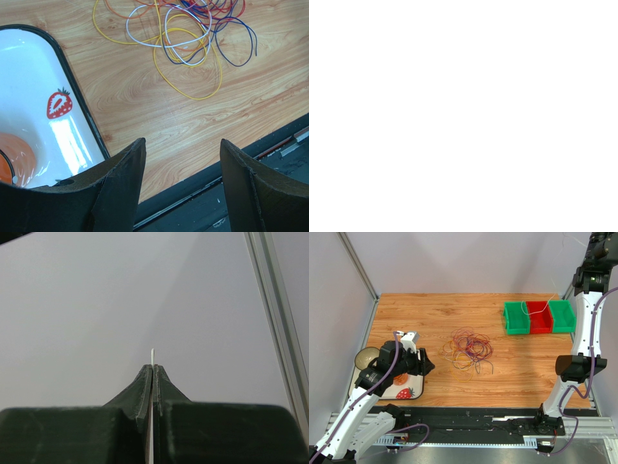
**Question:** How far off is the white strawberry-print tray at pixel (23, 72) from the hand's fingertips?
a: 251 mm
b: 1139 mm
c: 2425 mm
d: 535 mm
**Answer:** a: 251 mm

